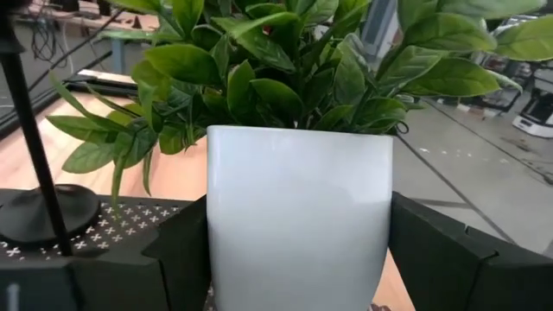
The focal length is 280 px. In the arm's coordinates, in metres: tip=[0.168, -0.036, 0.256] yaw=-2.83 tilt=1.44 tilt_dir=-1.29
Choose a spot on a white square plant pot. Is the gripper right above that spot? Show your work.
White square plant pot: at (300, 212)
Going straight down, the gripper lands at: (304, 207)
Error right in the image ≈ -0.008 m
Error up in the image ≈ -0.025 m
Image right, in the arm's axes = (cos(yaw), sin(yaw)) = (cos(-2.83), sin(-2.83)) = (-0.952, -0.307)
Image up, in the arm's axes = (-sin(yaw), cos(yaw)) = (0.307, -0.952)
Move = error right × image right + error up × image up = -0.008 × (-0.952, -0.307) + (-0.025) × (0.307, -0.952) = (0.000, 0.026) m
New position = tip + move = (0.168, -0.036) + (0.000, 0.026) = (0.168, -0.010) m
Length of the move = √(0.000² + 0.026²) = 0.026 m
Lined up (within 0.02 m)? 0.026 ≥ 0.02, so no
